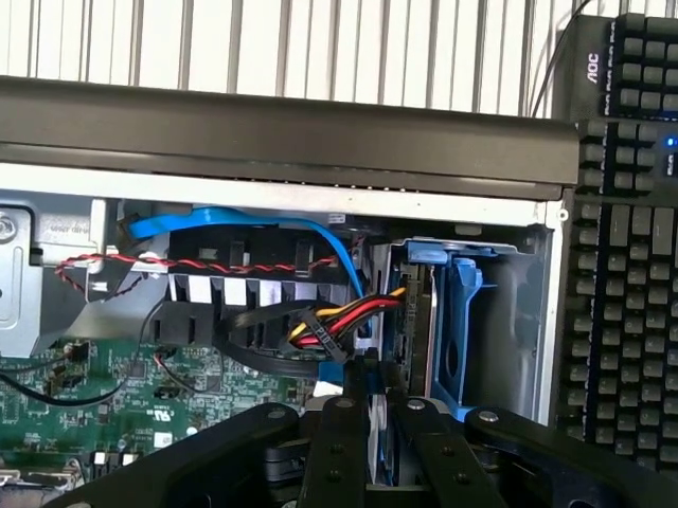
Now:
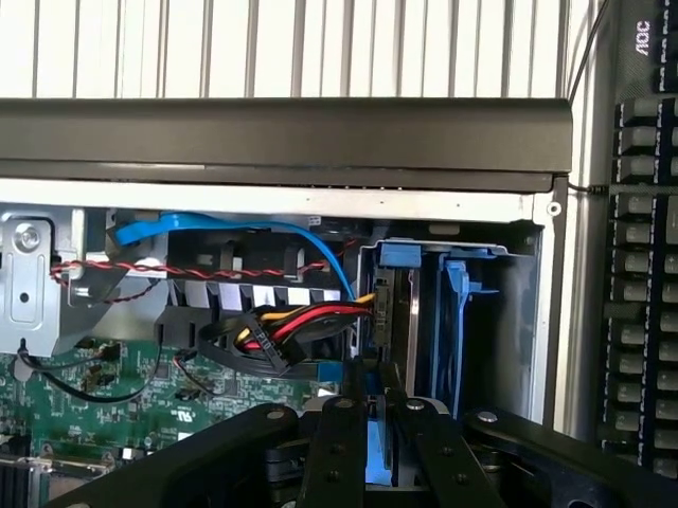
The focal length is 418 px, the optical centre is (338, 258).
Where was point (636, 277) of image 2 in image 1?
[583, 274]
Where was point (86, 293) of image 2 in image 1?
[104, 288]
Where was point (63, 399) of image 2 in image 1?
[17, 405]
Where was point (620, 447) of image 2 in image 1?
[570, 420]
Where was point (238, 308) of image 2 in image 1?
[242, 303]
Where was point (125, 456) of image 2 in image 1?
[97, 461]
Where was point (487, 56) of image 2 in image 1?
[462, 70]
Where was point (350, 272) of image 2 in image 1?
[358, 268]
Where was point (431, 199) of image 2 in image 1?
[462, 203]
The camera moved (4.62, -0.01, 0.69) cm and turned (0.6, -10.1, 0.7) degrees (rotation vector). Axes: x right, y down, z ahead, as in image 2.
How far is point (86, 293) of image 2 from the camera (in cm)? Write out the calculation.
In image 1: (104, 288)
Lens distortion: small
Without the rotation = (104, 288) rotated by (-0.6, 10.1, -0.7) degrees = (193, 292)
Disparity in x = 193 − 86 = 107 px
Pixels from centre = 193 − 338 = -145 px
Depth = (focal length × move right − pixels from centre × move ahead) / disparity = (418 × 4.62 − (-145) × 0.69) / 107 = (1931.16 − (-100.05)) / 107 = 2031.21 / 107 = 19.0 cm
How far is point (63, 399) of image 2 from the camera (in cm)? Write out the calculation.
In image 1: (17, 405)
Lens distortion: small
Without the rotation = (17, 405) rotated by (-0.6, 10.1, -0.7) degrees = (122, 397)
Disparity in x = 122 − 63 = 59 px
Pixels from centre = 122 − 338 = -216 px
Depth = (focal length × move right − pixels from centre × move ahead) / disparity = (418 × 4.62 − (-216) × 0.69) / 59 = (1931.16 − (-149.04)) / 59 = 2080.2 / 59 = 35.3 cm
